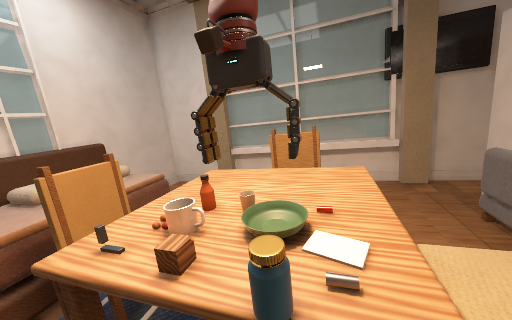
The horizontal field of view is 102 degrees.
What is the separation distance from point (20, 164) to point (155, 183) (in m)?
1.168

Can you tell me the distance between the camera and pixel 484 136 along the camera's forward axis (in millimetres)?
2454

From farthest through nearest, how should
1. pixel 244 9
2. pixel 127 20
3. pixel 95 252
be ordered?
pixel 127 20 > pixel 95 252 > pixel 244 9

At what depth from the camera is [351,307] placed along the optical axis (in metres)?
0.339

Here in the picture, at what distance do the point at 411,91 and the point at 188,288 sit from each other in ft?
9.827

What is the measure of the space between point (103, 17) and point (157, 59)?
2.946 ft

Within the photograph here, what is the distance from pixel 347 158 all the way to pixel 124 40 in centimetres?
370.3

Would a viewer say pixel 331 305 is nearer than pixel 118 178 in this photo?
Yes

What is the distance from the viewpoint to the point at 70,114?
2396 mm

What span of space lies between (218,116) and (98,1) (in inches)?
83.23

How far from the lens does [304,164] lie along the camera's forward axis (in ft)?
6.106

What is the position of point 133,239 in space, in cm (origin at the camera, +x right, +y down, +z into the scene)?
(-36.9, 24.0, 62.6)

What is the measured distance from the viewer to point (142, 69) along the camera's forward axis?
3359 millimetres

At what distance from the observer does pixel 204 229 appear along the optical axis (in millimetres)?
638

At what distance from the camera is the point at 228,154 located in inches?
133.13

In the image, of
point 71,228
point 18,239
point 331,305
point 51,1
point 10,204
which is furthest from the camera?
point 51,1

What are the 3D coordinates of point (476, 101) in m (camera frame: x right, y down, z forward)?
(2.552, -0.677, 2.405)

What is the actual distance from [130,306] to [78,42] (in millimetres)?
2952

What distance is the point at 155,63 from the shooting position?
3.620m

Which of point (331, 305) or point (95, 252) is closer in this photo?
point (331, 305)

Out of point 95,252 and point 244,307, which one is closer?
point 244,307

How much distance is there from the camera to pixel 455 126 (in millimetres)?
2518

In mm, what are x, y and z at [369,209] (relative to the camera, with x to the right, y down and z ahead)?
(353, 154, 647)
